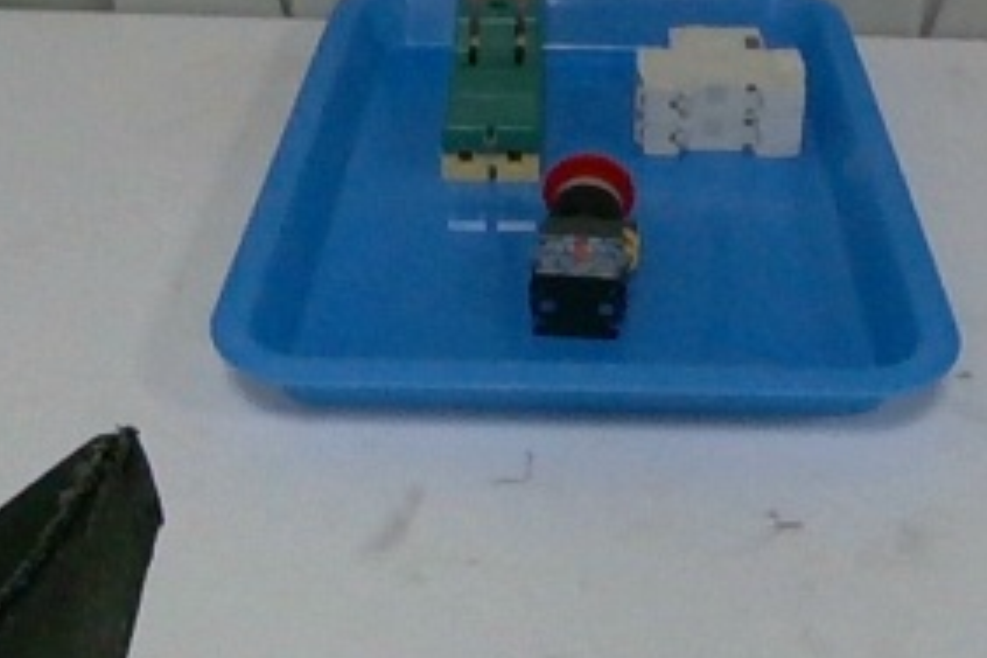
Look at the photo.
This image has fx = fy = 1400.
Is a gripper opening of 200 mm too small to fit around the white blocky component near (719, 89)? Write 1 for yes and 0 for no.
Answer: 0
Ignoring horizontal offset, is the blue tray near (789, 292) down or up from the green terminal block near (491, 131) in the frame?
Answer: Down.
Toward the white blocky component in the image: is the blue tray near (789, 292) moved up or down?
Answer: Up.
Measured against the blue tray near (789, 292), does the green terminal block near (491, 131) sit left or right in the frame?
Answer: Left.
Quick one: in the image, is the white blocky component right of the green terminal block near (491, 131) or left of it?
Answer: Right.
